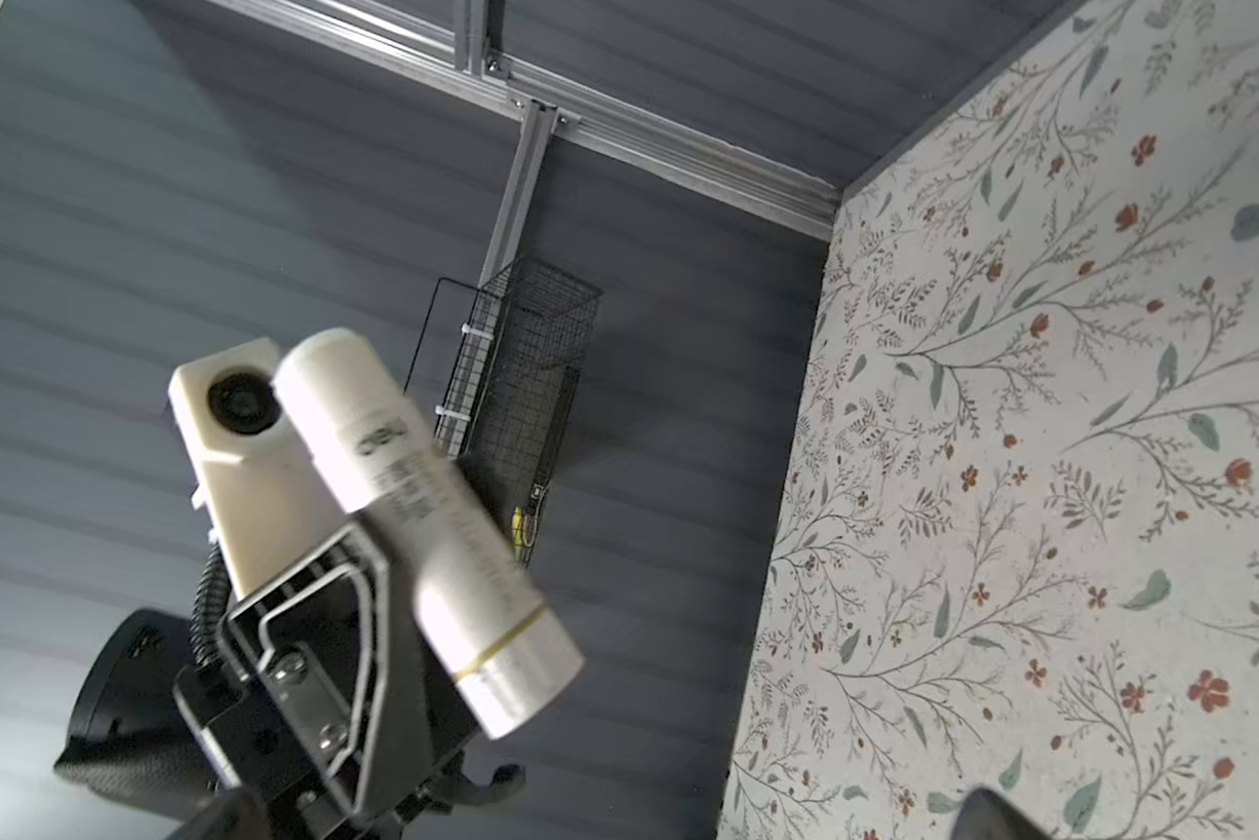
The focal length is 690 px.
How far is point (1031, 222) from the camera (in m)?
0.494
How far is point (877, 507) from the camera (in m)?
0.583
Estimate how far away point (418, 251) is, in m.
0.787
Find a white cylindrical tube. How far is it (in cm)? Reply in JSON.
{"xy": [505, 648], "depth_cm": 14.5}
